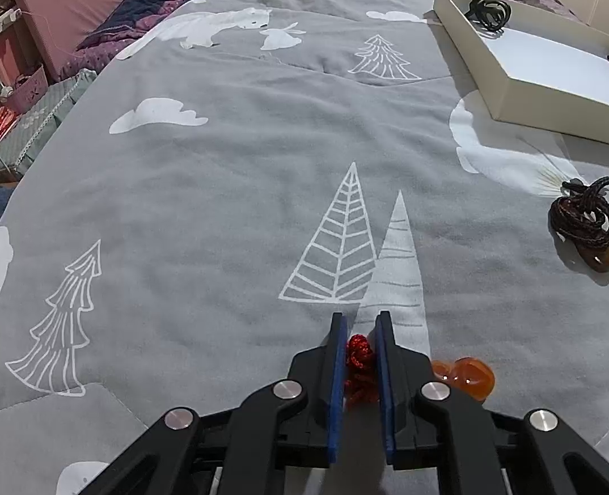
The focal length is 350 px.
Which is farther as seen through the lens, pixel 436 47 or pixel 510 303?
pixel 436 47

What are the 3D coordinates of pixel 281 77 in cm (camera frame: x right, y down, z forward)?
(-1.9, -11.9, 22.8)

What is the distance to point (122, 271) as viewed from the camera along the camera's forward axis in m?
0.147

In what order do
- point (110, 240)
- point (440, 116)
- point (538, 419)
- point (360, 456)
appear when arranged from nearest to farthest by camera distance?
point (538, 419)
point (360, 456)
point (110, 240)
point (440, 116)

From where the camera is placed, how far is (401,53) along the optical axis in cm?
25.0

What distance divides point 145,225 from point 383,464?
0.145m

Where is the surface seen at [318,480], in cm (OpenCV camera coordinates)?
(0.2, 7.8, 9.9)

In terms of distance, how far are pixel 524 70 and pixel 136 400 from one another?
1.187 feet

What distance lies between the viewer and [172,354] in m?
0.125

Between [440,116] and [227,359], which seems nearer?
[227,359]

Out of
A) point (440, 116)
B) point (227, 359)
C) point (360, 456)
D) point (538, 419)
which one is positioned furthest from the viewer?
point (440, 116)

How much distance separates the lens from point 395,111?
0.201 m

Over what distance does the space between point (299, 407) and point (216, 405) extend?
5.6 centimetres

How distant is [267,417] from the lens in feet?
0.218

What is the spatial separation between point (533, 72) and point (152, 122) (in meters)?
0.319

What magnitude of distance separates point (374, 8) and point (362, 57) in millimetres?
137

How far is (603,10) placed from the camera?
1.272 meters

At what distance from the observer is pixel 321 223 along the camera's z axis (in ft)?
0.509

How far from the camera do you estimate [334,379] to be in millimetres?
83

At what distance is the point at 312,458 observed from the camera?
0.062m

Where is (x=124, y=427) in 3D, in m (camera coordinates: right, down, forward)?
(-0.072, 0.068, 0.109)

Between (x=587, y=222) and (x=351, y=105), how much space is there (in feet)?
0.504

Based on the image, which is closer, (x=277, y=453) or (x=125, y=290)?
(x=277, y=453)
